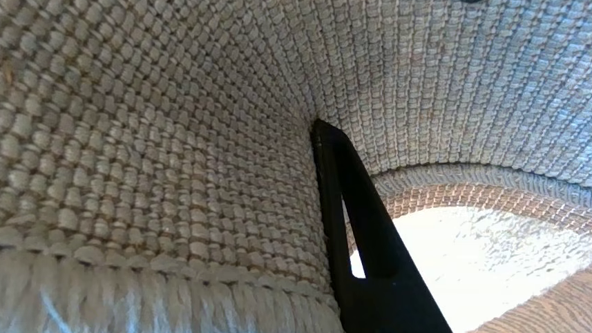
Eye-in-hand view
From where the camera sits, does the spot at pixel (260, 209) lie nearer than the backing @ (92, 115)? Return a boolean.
false

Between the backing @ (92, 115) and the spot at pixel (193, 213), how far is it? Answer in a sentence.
The spot at pixel (193, 213) and the backing @ (92, 115) are 2.7 cm apart.

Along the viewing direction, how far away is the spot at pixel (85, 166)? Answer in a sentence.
Along the camera's viewing axis, the spot at pixel (85, 166) is 7.5 cm out.

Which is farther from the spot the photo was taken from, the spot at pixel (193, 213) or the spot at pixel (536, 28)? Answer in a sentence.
Between the spot at pixel (193, 213) and the spot at pixel (536, 28), the more distant from the lens is the spot at pixel (536, 28).

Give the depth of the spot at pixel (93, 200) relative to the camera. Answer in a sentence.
The photo places the spot at pixel (93, 200) at a depth of 7.4 cm.

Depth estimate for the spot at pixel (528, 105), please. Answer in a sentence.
The camera is separated from the spot at pixel (528, 105) by 14.2 cm.

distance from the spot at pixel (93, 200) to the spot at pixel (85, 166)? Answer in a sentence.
The spot at pixel (93, 200) and the spot at pixel (85, 166) are 0.6 cm apart.

